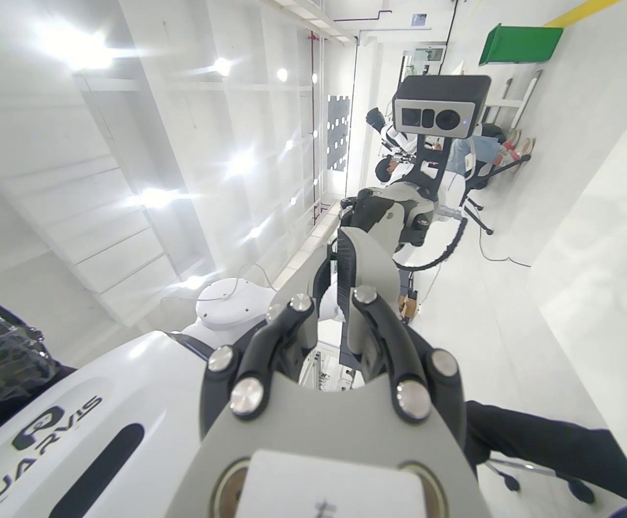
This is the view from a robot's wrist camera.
Input: Please report the distance between the lens and the surface at (x=522, y=348).
Output: 1.38 metres
Input: Ranking the surface at (x=396, y=25) and the surface at (x=510, y=209) by distance from the camera, which comes out farther?
Output: the surface at (x=396, y=25)
Input: In terms of depth, which comes first from the camera: the surface at (x=430, y=40) or the surface at (x=349, y=159)?
Output: the surface at (x=430, y=40)
Input: Can you tell how far the surface at (x=511, y=487) is from the camera?
Output: 1.08 metres
Input: Compute the depth of the surface at (x=546, y=416) in camera coordinates.
Output: 1.10 metres
Input: dist the surface at (x=522, y=348) to the surface at (x=510, y=209)?
Output: 1.10 metres
